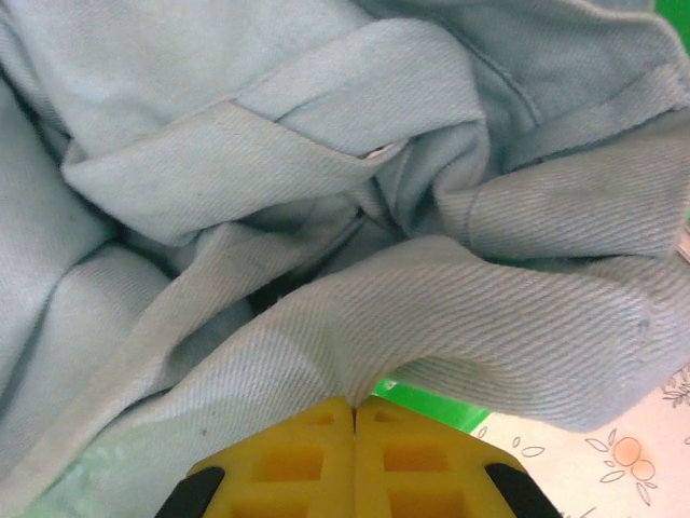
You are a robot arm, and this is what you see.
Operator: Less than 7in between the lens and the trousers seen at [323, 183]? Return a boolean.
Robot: true
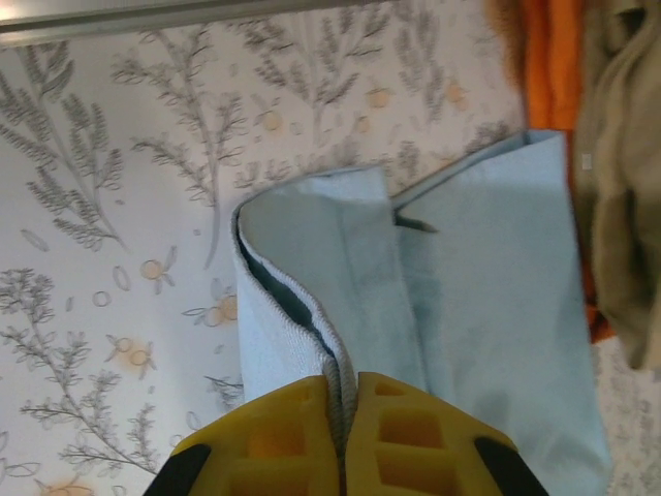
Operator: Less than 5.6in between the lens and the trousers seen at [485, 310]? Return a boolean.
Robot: false
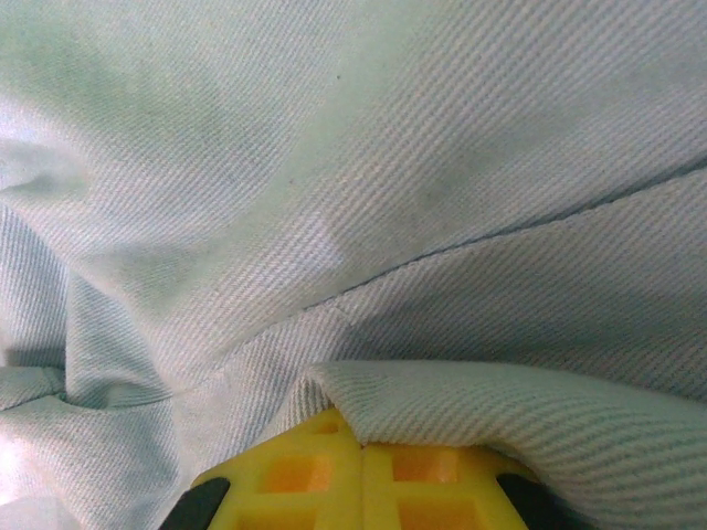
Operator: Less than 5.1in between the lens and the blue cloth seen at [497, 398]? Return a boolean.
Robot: true
